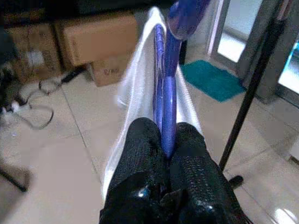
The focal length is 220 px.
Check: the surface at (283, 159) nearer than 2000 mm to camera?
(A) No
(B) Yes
(B)
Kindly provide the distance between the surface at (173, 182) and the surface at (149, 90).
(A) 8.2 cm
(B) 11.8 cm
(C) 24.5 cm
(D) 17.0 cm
(A)
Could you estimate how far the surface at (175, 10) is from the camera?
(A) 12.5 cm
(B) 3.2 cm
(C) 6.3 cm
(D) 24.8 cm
(C)
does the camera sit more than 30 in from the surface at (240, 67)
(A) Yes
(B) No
(A)
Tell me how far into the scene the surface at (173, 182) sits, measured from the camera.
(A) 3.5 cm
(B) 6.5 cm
(B)
